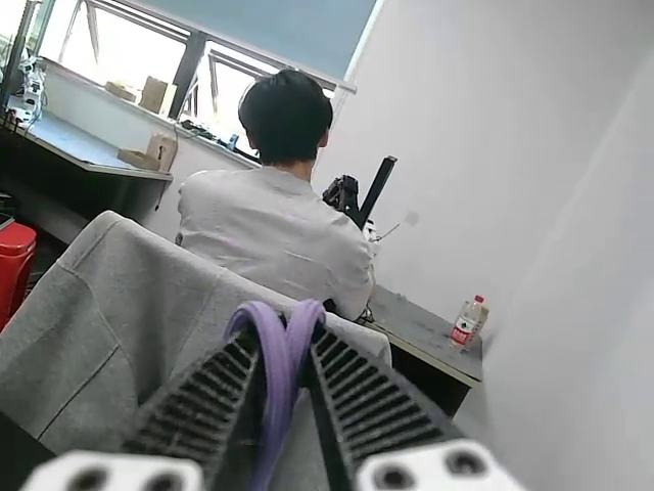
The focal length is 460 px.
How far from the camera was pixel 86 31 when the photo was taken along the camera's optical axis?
2.763m

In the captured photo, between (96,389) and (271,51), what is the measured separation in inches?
84.40

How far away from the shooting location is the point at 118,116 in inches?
105.18

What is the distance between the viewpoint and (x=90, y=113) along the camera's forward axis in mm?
2719

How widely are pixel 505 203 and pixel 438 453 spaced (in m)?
2.093

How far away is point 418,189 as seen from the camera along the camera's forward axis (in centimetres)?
214.4

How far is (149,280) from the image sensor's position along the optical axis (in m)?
0.625

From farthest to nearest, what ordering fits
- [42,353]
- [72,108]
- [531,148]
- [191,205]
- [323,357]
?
[72,108] → [531,148] → [191,205] → [42,353] → [323,357]

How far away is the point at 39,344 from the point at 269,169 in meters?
0.491

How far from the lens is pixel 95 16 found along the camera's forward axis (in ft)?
9.009

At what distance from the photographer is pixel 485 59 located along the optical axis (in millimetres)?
2031

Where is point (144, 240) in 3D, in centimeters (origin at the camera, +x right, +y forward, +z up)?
(-25.8, 62.5, 0.7)

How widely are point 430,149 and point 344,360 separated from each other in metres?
2.115

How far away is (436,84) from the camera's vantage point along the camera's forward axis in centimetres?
210.2

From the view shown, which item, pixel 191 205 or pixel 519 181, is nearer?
pixel 191 205

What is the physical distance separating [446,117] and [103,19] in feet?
6.935

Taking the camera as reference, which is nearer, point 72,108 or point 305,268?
point 305,268

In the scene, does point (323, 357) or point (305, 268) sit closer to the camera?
point (323, 357)

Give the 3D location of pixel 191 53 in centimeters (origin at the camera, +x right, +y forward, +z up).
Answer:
(-80.1, 258.5, 107.3)

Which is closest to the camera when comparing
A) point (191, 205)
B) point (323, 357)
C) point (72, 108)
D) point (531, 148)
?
point (323, 357)

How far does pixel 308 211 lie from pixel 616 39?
173.5cm

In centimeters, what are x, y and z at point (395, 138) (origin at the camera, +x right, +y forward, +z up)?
(28.8, 217.0, 50.5)

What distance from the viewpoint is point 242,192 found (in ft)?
2.848
